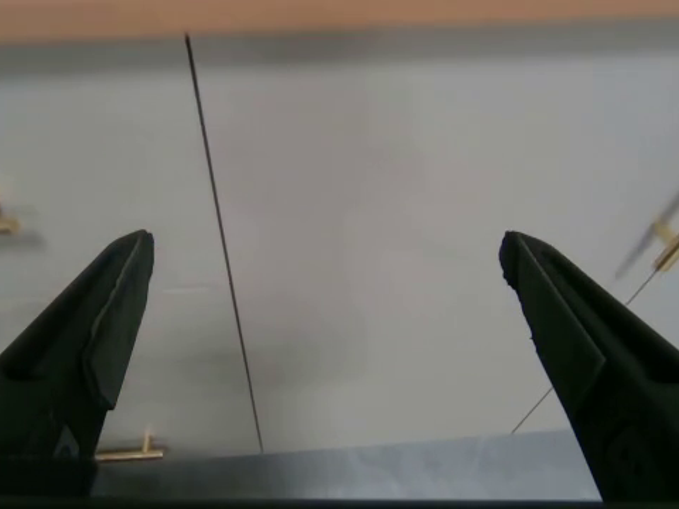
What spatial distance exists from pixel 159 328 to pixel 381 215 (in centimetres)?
28.1

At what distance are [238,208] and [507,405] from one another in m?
0.623

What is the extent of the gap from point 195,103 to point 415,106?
14.9 cm

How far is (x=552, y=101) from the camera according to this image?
1.117 feet

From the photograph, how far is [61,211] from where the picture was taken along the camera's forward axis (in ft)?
1.153

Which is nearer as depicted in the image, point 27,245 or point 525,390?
point 27,245

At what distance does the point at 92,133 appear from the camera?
11.84 inches

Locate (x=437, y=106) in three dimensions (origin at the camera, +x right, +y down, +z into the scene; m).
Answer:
(0.067, -0.103, 0.328)

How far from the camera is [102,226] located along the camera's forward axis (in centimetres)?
37.5

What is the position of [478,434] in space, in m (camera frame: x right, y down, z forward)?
(0.249, 0.326, 0.866)

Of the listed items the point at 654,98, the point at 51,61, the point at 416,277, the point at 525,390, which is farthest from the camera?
the point at 525,390

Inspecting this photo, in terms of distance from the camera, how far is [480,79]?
31.5 cm

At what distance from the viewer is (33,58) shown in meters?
0.253

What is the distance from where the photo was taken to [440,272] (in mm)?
491

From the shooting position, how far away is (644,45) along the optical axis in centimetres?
32.0

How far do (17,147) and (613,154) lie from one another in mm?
449

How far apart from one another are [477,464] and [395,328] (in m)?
0.412

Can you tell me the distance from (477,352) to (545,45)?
429 mm

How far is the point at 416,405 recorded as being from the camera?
76.6 centimetres

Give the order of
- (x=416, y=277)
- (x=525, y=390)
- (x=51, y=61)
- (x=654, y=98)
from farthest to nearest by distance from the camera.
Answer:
(x=525, y=390) > (x=416, y=277) > (x=654, y=98) > (x=51, y=61)

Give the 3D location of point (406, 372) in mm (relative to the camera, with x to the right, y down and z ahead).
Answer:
(92, 165, 661)

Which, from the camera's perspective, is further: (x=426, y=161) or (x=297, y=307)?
(x=297, y=307)
